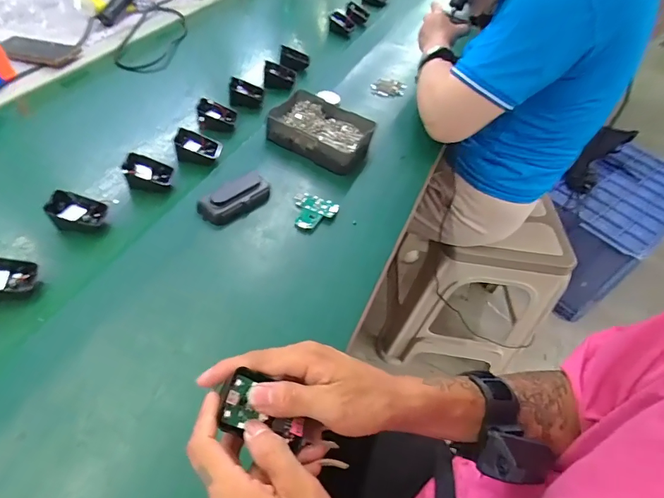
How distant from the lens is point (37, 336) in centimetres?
40.8

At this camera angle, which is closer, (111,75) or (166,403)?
(166,403)

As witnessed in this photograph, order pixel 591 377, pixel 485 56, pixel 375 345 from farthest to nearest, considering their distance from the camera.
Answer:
pixel 375 345 > pixel 485 56 > pixel 591 377

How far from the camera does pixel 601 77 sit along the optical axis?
66.6cm

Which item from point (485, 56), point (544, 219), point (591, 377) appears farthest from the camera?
point (544, 219)

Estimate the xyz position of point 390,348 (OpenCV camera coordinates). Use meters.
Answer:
(0.171, 0.297, 1.238)

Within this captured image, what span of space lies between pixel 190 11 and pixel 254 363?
1.196 m

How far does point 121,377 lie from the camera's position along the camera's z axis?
388 mm

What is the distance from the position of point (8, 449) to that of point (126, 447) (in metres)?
0.097

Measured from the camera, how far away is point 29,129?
75.9 centimetres

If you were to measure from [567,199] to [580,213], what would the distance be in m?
0.055

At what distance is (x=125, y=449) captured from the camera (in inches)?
14.26

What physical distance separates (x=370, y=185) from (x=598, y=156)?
126.3 cm

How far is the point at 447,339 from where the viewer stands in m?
1.181

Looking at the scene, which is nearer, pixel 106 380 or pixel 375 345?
pixel 106 380

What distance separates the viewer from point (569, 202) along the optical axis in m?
1.357

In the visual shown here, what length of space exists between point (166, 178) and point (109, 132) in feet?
1.321

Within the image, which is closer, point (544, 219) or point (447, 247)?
point (447, 247)

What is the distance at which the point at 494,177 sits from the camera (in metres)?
0.819

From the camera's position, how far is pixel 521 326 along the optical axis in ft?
3.720

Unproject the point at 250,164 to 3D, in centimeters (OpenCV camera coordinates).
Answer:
(-13.2, -13.7, 64.3)

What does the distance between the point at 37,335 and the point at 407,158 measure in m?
0.605

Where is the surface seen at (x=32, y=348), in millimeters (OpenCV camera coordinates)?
(-314, 104, 398)
